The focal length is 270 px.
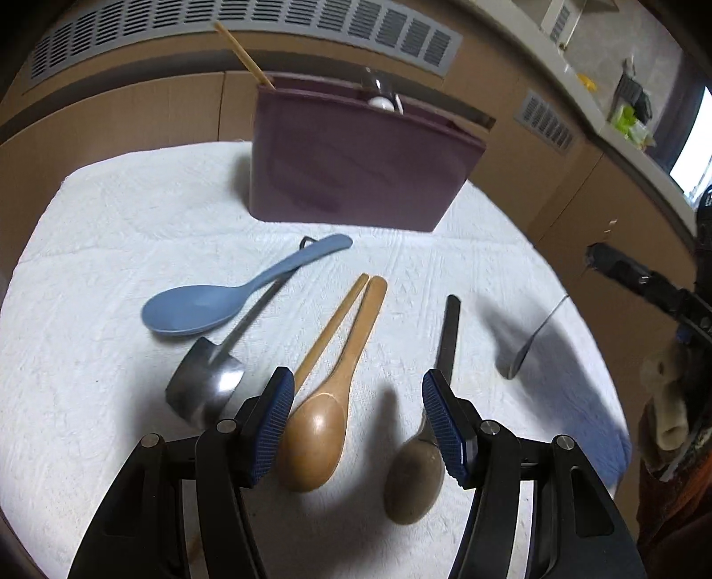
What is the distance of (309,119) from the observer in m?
0.141

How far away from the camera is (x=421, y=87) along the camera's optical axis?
30.0 cm

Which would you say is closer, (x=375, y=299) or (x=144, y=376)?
(x=144, y=376)

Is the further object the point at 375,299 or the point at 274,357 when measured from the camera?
the point at 375,299

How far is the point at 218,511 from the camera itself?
1.63 inches

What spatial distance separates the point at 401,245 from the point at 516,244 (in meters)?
0.196

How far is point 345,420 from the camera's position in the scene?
0.125 meters

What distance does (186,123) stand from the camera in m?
0.227

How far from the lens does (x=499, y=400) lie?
16.5cm

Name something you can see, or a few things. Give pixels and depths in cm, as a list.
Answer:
- wooden spoon [332, 401]: 12.4 cm
- chopstick [332, 325]: 16.1 cm
- blue spoon [209, 303]: 13.8 cm
- metal spatula [209, 383]: 11.9 cm
- dark-handled spoon [421, 463]: 12.4 cm

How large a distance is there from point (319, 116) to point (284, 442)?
0.586 ft

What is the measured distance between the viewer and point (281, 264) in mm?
170

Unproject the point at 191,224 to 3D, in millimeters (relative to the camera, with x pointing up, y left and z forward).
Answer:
(58, 126, 176)

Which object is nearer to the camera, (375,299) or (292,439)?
(292,439)

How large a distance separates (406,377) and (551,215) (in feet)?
2.684

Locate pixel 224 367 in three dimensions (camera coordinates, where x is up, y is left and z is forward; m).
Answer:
(-0.034, 0.068, 0.126)

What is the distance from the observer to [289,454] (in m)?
0.102

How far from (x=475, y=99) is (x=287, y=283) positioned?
0.427 m
